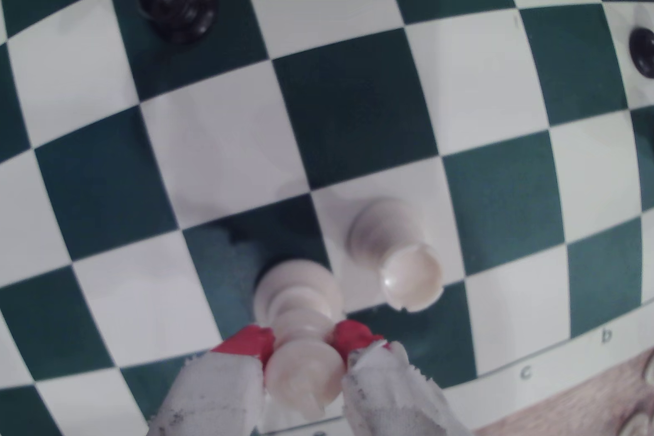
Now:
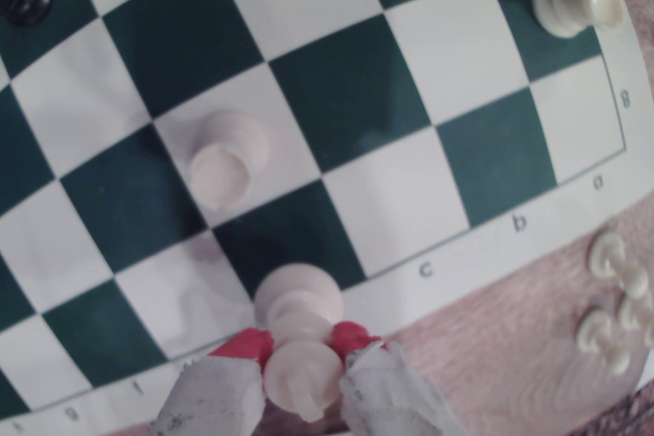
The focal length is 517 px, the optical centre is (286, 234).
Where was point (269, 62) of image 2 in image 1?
[442, 157]
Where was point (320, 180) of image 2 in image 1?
[463, 281]
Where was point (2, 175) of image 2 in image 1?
[107, 209]
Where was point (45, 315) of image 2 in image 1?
[124, 370]
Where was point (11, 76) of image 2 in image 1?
[141, 97]
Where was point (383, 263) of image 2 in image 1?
[494, 364]
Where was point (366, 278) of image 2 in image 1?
[476, 377]
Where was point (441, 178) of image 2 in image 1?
[560, 292]
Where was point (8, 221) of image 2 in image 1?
[102, 263]
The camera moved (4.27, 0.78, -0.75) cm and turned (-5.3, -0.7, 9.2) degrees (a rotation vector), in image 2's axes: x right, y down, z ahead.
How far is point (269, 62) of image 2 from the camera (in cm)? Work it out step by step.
In image 1: (442, 157)
Lens distortion: too large to triangulate
Estimated depth ~ 13.3 cm
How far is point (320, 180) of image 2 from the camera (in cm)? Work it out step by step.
In image 1: (463, 281)
Lens distortion: too large to triangulate
Estimated depth ~ 14.6 cm
